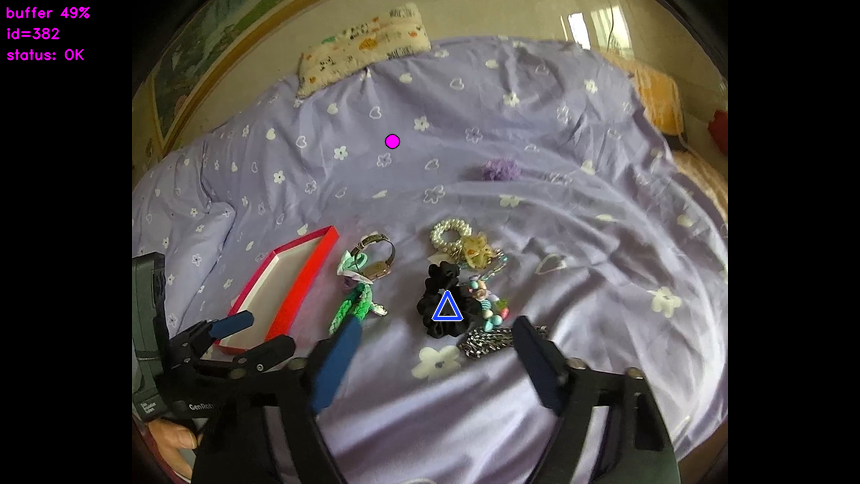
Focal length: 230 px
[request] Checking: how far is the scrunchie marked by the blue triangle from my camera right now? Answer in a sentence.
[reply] The depth is 22.4 cm.
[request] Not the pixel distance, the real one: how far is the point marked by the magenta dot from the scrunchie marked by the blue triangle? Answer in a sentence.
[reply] They're about 51.0 cm apart.
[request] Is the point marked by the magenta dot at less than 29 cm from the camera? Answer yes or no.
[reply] no
